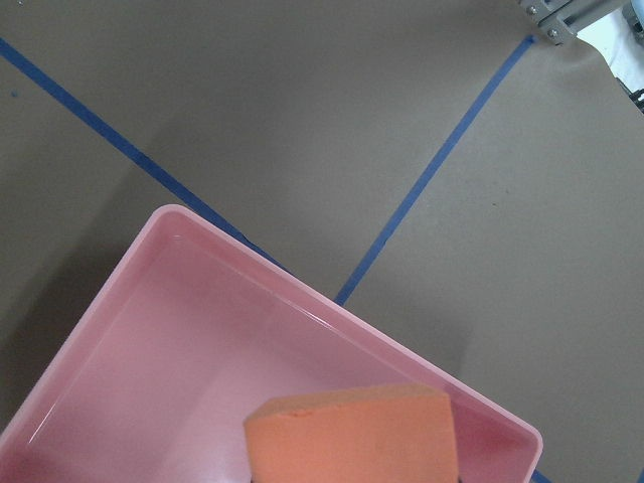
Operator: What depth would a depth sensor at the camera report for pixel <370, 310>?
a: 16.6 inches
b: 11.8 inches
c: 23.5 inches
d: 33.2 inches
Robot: a
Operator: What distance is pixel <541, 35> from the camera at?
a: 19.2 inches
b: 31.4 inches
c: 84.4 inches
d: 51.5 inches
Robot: a
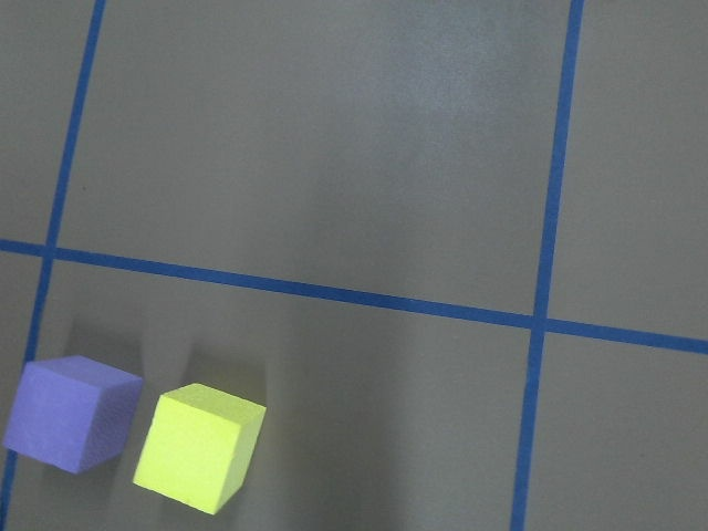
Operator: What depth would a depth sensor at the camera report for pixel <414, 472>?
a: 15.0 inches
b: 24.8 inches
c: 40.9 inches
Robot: a
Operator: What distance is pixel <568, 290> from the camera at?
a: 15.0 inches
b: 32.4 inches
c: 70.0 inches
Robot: a
